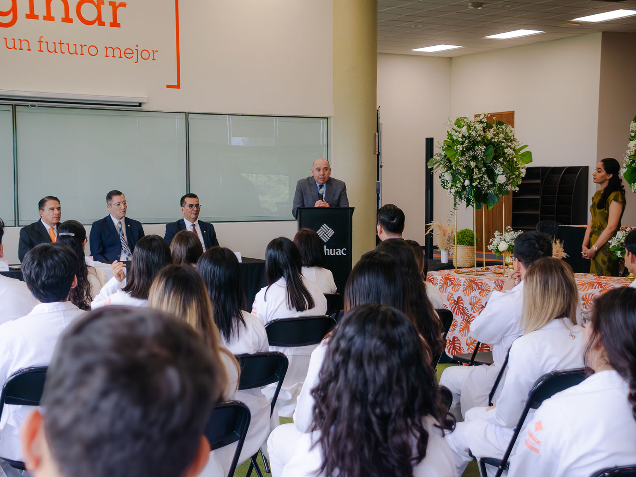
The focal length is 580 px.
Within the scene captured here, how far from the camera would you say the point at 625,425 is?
1.65m

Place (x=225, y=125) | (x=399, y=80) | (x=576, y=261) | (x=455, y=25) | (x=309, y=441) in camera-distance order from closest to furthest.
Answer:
(x=309, y=441) < (x=225, y=125) < (x=576, y=261) < (x=455, y=25) < (x=399, y=80)

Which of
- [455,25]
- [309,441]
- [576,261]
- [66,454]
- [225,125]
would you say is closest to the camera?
[66,454]

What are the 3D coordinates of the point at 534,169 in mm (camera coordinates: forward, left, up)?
(11717, -4379, 1396)

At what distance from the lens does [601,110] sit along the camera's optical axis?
10.6 meters

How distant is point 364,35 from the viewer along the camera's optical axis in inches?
288

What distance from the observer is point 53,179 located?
247 inches

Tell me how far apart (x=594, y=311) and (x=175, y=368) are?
5.07ft

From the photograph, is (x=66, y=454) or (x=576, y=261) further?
(x=576, y=261)

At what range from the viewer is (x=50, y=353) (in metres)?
2.21

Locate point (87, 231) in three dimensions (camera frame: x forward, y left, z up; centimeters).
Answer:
(639, 256, 8)

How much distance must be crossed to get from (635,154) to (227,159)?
14.5ft

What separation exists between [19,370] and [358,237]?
18.7 feet

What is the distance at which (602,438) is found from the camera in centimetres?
163

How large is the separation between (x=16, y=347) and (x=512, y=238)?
376 centimetres

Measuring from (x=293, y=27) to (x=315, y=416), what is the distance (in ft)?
21.1

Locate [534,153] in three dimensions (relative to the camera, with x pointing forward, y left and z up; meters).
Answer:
(11.72, -4.39, 1.73)

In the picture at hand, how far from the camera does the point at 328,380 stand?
4.44 feet

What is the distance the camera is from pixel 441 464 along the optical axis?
1.41m

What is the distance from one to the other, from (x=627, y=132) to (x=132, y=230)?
9.36 meters

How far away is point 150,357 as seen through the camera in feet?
2.00

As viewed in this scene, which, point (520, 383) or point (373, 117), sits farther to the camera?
point (373, 117)
